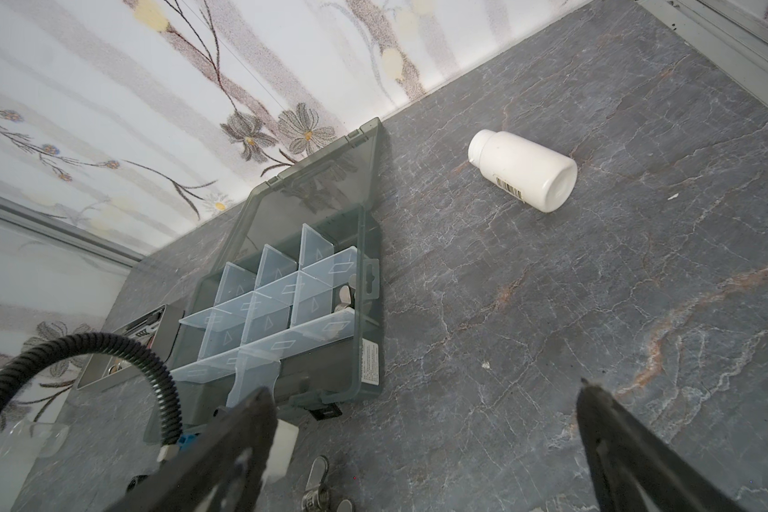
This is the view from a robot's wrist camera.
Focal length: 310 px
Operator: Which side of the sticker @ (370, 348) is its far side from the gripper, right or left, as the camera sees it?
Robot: left
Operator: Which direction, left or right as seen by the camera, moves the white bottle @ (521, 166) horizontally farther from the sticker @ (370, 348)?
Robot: right
